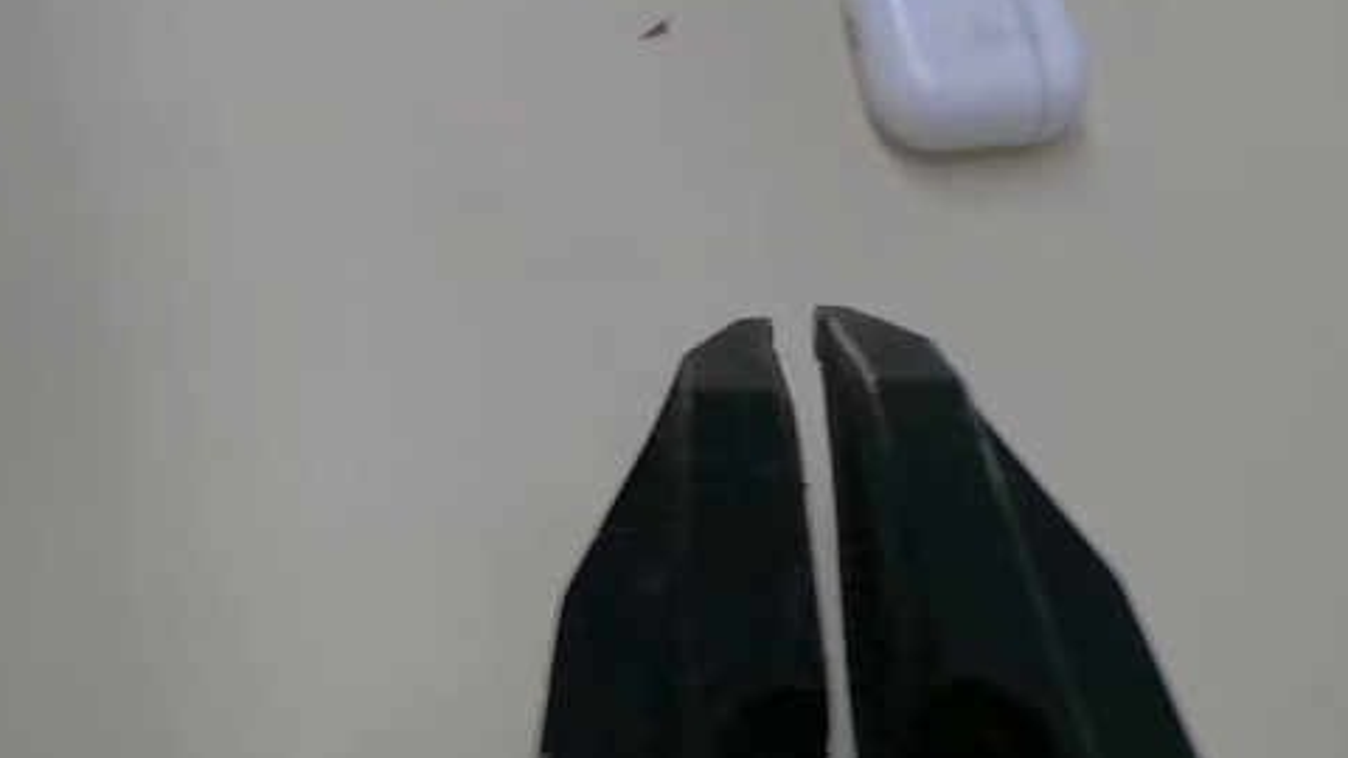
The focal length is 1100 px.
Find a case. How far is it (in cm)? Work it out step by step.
Pixel: (959, 29)
Opposite edges: (853, 45), (1070, 18)
Apparent size = √((1070 - 853)² + (45 - 18)²) = 219 px
Real size ≈ 4.2 cm
Depth = focal length × real size / apparent size = 1100 × 4.2 / 219 = 21.1 cm
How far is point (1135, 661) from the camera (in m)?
0.064
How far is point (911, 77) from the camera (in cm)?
20.2
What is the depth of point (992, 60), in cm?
20.4
